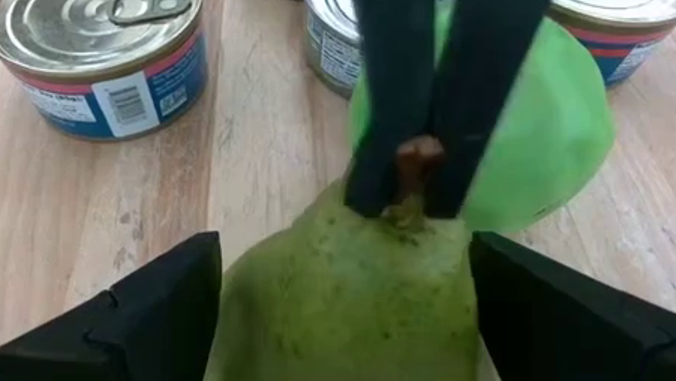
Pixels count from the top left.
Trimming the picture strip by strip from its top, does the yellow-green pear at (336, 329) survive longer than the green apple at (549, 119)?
yes
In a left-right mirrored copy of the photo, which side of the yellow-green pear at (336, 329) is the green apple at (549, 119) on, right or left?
left
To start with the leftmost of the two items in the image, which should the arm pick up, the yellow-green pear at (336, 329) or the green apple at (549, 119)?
the yellow-green pear
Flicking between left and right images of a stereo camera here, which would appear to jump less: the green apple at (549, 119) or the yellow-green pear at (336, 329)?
the green apple
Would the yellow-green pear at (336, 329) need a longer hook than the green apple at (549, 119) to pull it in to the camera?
no
